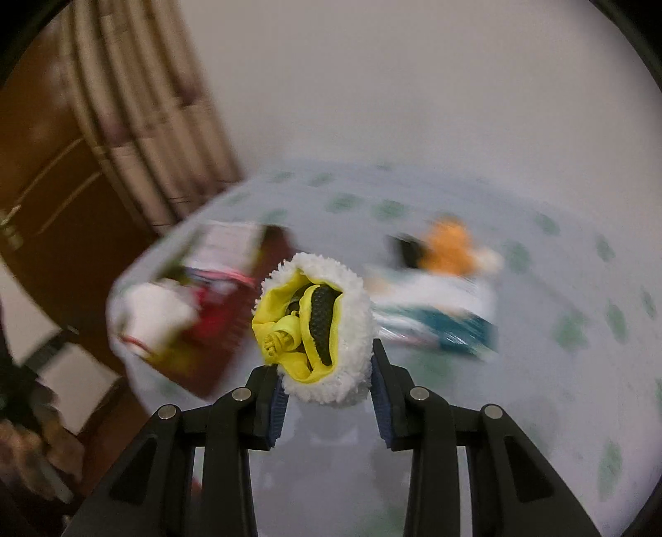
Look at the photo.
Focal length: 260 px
**Question:** distance camera the point at x=468, y=155
**Answer:** 389 mm

**Question:** If you measured straight from the point at x=468, y=155 to the point at x=269, y=100 with a ruler, what would you get?
**Answer:** 521 mm

**Question:** What's the depth to the point at x=390, y=280?
**Answer:** 280 mm

**Question:** What distance is there between the point at x=390, y=280 and the point at x=455, y=116?
**Answer:** 342 mm

